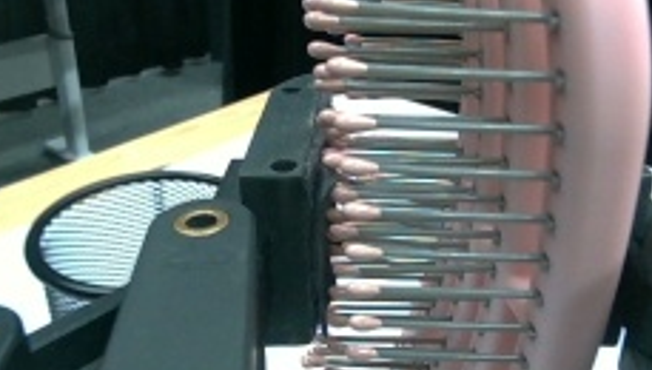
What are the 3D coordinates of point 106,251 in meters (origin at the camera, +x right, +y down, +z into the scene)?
(-0.094, 0.029, 0.279)

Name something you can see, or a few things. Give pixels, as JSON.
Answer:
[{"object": "bristles", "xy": [402, 237]}]

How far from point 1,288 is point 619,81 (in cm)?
38.1

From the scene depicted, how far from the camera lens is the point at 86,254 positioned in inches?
10.45

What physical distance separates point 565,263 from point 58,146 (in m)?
2.036

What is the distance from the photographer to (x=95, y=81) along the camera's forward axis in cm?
234.6

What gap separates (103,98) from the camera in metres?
2.313

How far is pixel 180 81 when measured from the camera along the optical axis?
2.507m

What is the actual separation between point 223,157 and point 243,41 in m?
1.089

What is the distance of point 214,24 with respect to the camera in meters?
2.554

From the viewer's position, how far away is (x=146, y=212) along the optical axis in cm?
29.0

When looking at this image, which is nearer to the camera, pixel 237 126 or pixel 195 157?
pixel 195 157

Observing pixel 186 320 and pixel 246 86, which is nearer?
pixel 186 320

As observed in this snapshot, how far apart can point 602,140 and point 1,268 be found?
1.299 feet

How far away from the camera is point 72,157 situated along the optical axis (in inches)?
73.84

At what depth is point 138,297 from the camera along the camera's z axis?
0.216 feet

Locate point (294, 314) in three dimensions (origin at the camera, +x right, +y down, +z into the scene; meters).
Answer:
(-0.004, 0.018, 0.090)
